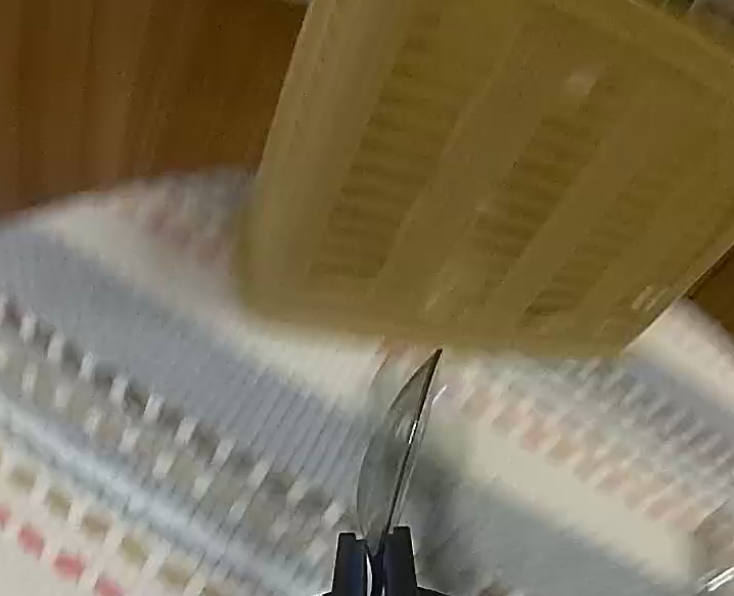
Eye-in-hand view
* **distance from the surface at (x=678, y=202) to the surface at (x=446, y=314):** 3.7 inches.
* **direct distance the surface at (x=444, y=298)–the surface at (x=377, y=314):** 1.0 inches.
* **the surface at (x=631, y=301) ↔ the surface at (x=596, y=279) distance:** 1.2 inches.
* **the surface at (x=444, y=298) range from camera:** 8.8 inches.
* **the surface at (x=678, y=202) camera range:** 8.0 inches.
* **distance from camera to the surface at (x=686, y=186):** 7.7 inches.
